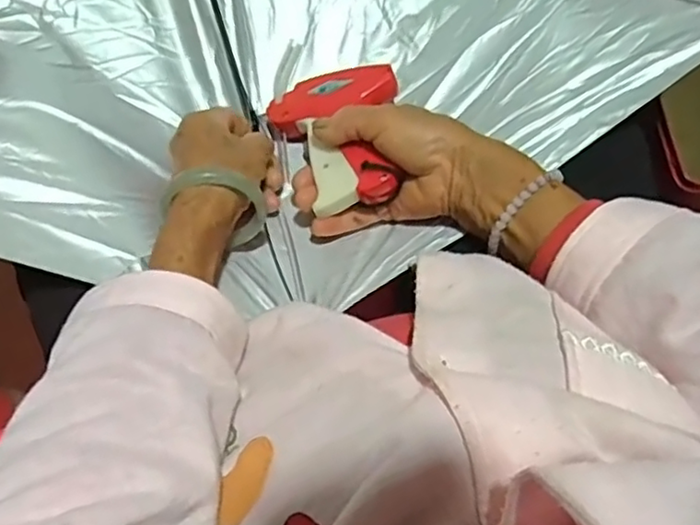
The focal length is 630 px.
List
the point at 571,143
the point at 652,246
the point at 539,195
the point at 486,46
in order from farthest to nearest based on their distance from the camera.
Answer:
the point at 486,46 → the point at 571,143 → the point at 539,195 → the point at 652,246

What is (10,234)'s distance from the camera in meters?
0.372

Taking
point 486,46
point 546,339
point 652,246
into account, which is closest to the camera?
point 546,339

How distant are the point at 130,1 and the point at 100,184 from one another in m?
0.165

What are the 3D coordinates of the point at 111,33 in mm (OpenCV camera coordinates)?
(-183, -176, 482)

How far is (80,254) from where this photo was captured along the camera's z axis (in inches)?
15.03

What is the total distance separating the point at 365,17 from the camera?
50.5 centimetres

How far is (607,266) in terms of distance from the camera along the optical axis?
0.339m

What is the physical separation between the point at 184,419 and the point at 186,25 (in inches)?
13.31

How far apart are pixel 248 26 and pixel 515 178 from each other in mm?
252

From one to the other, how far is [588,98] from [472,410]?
0.925ft

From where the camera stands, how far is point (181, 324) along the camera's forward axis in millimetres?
317

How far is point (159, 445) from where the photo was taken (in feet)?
0.894

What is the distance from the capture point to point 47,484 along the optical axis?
0.248m

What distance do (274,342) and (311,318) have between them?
0.026 meters

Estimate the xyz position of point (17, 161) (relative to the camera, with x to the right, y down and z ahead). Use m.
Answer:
(-0.214, -0.065, 0.403)

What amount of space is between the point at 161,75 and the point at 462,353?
33.5 centimetres

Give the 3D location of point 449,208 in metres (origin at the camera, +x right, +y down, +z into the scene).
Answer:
(0.065, -0.035, 0.419)

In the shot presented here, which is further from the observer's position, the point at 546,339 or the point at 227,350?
the point at 227,350

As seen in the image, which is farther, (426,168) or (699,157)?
(699,157)

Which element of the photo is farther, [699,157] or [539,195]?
[699,157]

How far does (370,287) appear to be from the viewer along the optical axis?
42.2 cm

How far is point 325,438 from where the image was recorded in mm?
272
